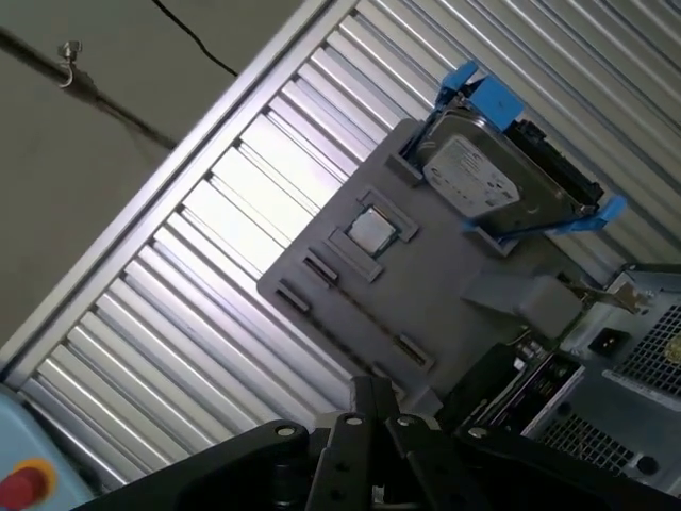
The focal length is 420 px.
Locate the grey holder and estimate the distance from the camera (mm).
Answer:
(425, 309), 373 mm

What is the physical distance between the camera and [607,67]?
381mm

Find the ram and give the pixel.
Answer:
(533, 375)

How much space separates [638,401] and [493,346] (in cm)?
10.9

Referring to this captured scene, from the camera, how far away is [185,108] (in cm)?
112.5

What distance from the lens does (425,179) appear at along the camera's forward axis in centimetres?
36.0

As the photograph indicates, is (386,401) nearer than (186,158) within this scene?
Yes

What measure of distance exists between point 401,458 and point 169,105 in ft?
4.013

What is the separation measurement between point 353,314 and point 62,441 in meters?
0.289

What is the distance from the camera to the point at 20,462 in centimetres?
34.6

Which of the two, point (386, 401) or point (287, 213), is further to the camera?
point (287, 213)

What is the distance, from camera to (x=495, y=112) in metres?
0.221

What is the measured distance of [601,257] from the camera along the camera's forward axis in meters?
0.383

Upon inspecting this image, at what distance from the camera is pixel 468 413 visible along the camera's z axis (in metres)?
0.304

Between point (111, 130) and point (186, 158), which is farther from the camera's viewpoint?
point (111, 130)

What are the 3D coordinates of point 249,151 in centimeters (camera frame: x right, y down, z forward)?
(-8.3, -9.8, 37.9)

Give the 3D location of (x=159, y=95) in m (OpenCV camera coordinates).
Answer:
(-0.491, -0.444, 1.123)

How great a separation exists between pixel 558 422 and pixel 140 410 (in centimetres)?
35.0

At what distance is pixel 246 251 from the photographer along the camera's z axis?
0.378 meters
